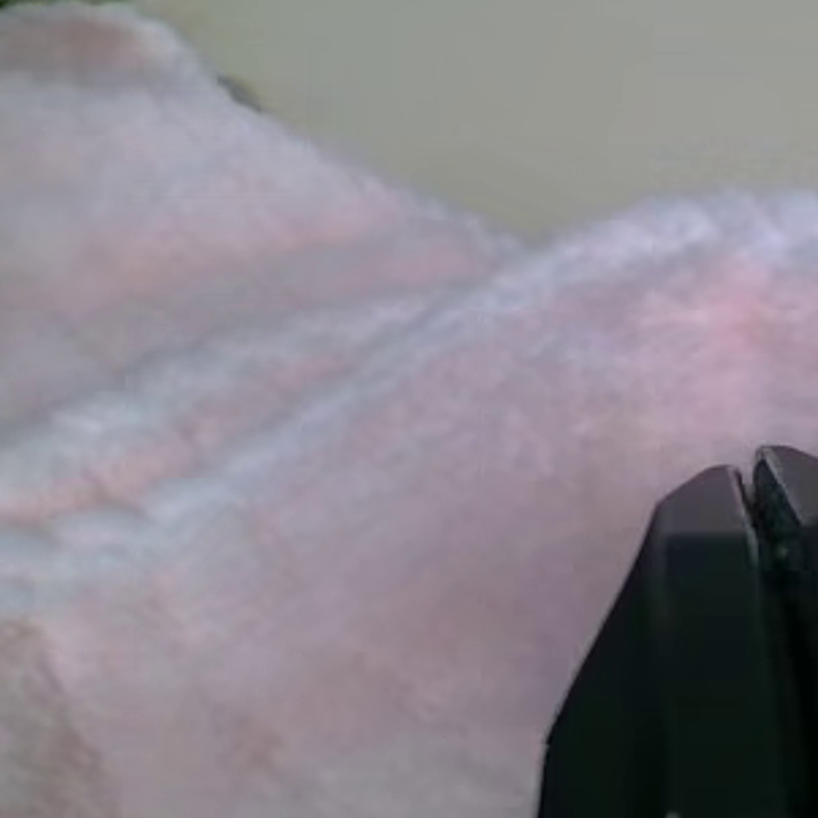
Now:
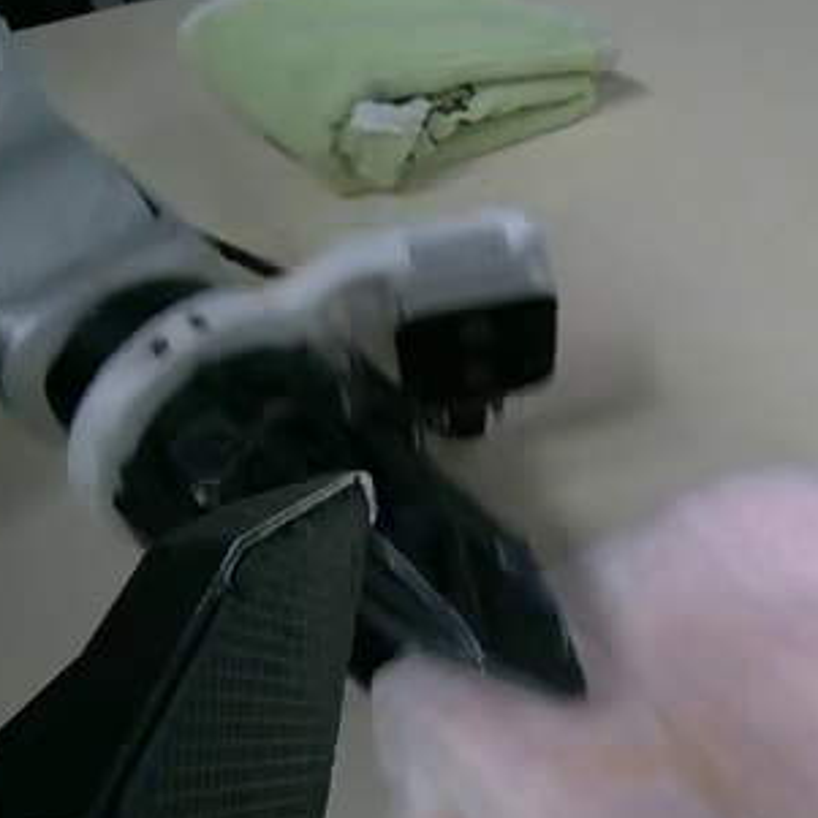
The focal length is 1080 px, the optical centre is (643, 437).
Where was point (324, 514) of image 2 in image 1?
on the gripper
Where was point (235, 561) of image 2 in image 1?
on the gripper
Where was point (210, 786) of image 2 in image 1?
on the gripper
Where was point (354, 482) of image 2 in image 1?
on the gripper
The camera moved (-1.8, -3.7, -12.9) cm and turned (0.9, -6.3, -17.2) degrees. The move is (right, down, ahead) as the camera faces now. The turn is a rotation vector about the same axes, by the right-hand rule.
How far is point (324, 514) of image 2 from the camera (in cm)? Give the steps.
Same point in image 1: it moves with the camera, so can't triangulate
Depth by eye ~ 9.1 cm
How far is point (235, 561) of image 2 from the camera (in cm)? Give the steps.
Same point in image 1: it moves with the camera, so can't triangulate
Depth by eye ~ 7.3 cm
